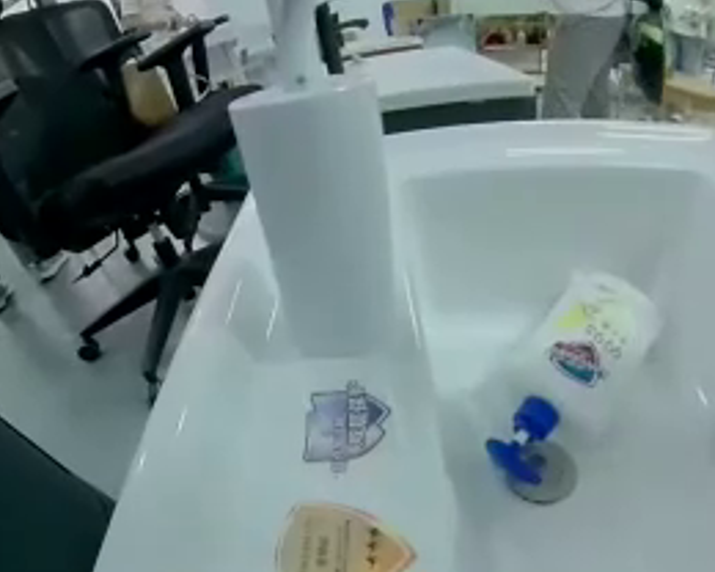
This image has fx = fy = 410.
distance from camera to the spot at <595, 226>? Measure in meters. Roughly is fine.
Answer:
0.39 meters
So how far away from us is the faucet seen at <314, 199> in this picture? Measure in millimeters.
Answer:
160 millimeters
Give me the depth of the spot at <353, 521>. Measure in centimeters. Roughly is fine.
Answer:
13 centimeters
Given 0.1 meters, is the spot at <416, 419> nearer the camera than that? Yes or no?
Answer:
no
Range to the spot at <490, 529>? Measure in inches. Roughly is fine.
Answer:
10 inches
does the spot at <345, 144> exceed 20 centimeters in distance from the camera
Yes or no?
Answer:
no
